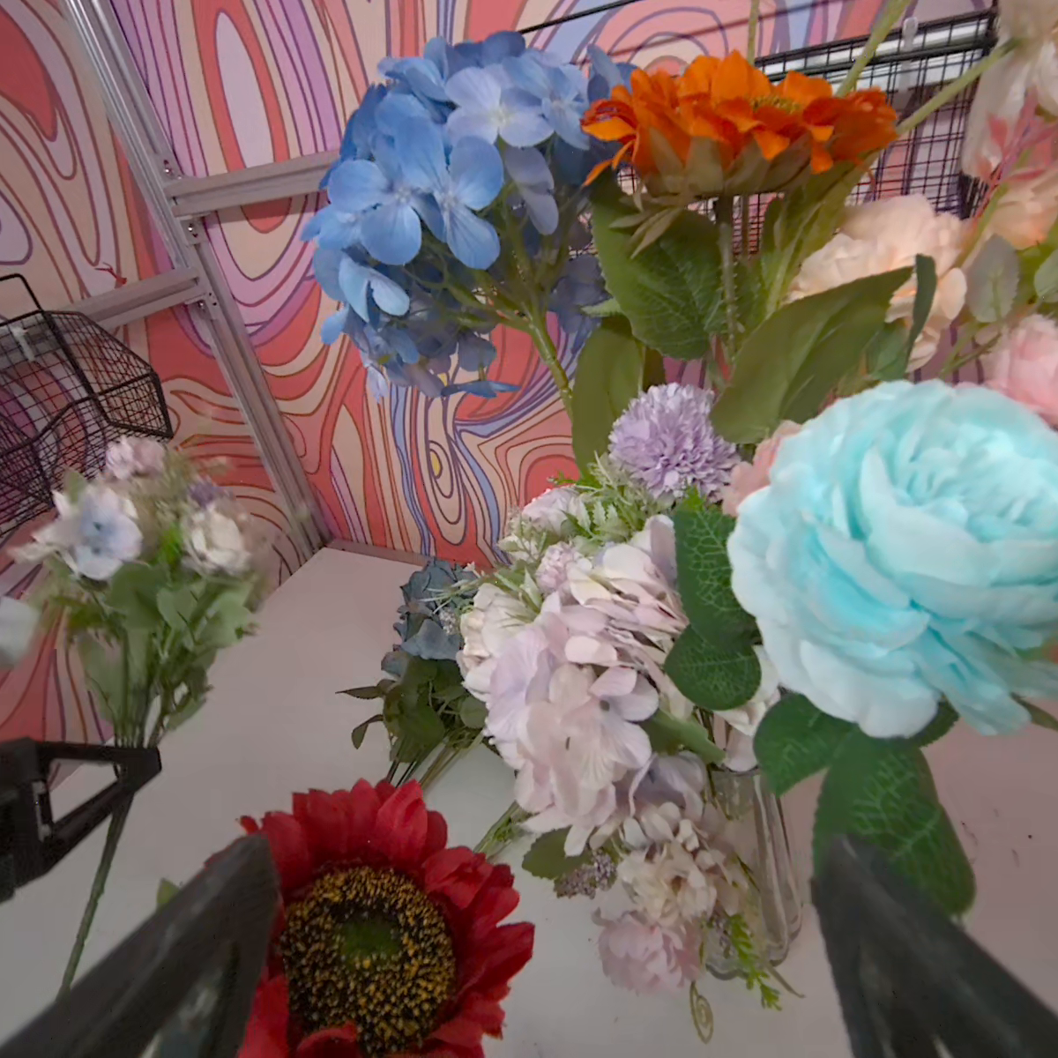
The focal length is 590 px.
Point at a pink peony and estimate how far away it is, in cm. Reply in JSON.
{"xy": [651, 957], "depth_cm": 19.1}
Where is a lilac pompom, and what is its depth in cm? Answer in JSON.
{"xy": [669, 450], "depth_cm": 24.9}
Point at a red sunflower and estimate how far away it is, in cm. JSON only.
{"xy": [393, 953], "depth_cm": 16.7}
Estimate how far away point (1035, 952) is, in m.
0.367
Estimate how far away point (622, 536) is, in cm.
24.6
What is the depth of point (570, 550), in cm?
26.6
